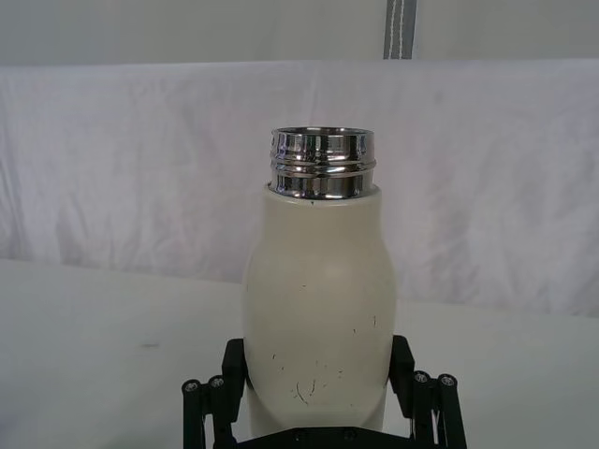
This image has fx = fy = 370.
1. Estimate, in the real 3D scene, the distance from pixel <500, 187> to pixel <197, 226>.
Around 45.7cm
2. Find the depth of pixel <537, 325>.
Around 43.8cm
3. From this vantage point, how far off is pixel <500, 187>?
Around 49.5cm
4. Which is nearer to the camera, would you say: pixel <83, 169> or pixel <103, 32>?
Pixel <83, 169>
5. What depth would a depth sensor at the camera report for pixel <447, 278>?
Around 54.9cm
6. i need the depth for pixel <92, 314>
Around 45.5cm
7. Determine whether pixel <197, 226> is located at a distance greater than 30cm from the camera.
Yes
